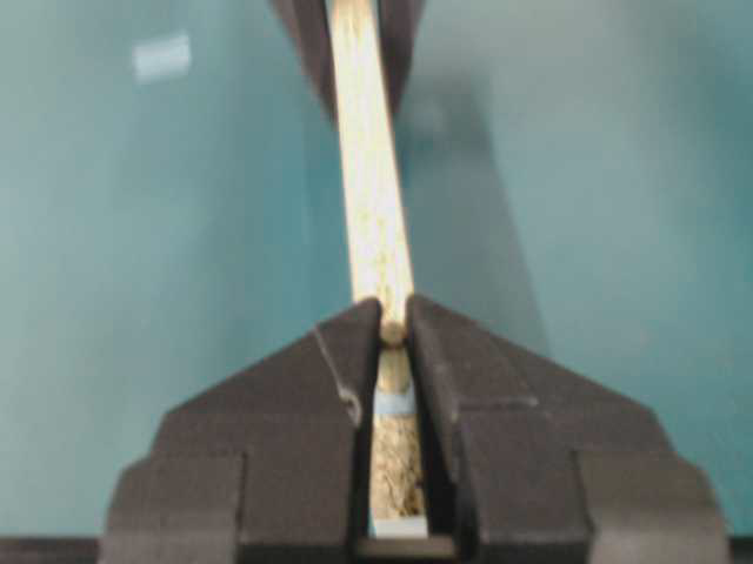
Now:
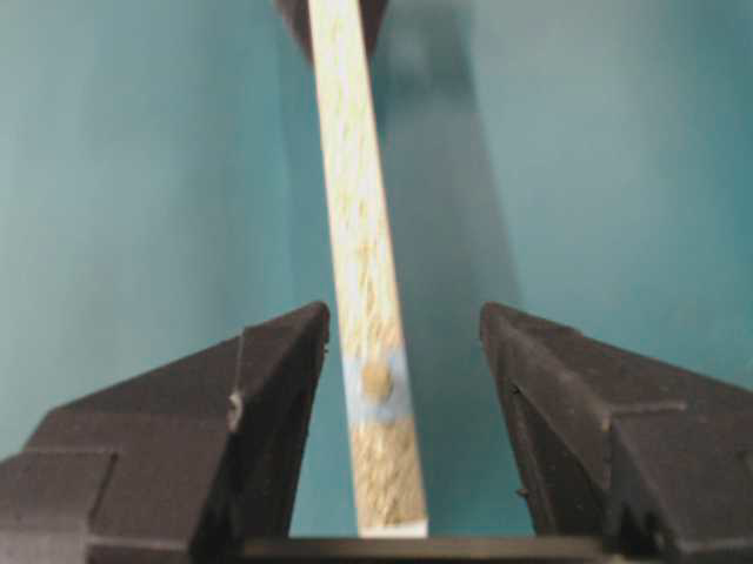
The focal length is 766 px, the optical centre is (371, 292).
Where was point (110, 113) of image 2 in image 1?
[112, 106]
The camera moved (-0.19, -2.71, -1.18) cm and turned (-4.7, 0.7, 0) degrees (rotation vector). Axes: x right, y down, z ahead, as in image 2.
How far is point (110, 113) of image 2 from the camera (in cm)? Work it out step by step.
Same point in image 1: (112, 106)
Lens distortion: small
Corrected for the turn = (112, 106) rotated by (4.7, -0.7, 0) degrees = (95, 37)
Shift in y = 37 - 113 = -76 px
Pixels from centre = 37 - 292 = -255 px
Depth = (focal length × move down - pixels from centre × move ahead) / shift = (766 × (-2.71) - (-255) × (-1.18)) / (-76) = (-2075.86 - 300.9) / (-76) = -2376.76 / (-76) = 31.3 cm
